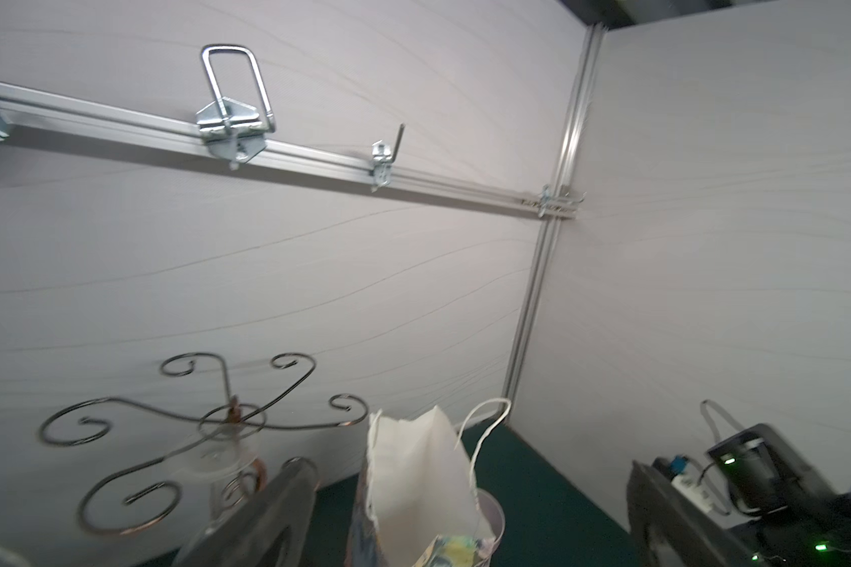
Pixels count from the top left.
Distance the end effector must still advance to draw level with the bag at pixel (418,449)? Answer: 278 mm
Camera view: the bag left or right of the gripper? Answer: Left
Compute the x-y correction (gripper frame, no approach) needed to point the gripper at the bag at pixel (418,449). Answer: 72 mm to the left, then 324 mm down
